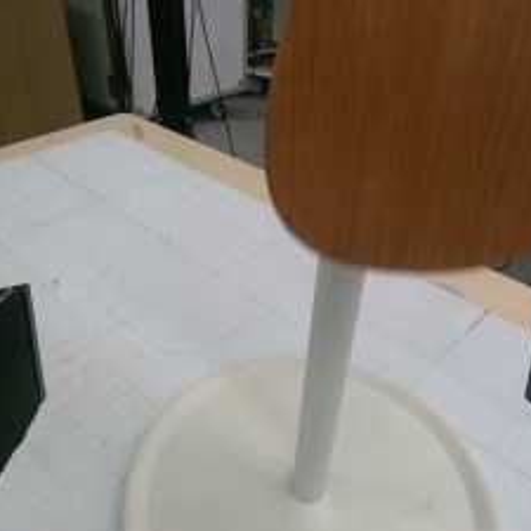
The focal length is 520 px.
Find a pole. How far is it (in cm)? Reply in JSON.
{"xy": [324, 378], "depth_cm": 22.5}
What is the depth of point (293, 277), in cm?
46.9
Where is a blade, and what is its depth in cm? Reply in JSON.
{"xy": [437, 130], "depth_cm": 14.0}
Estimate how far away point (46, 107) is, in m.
2.007
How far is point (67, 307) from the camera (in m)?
0.443
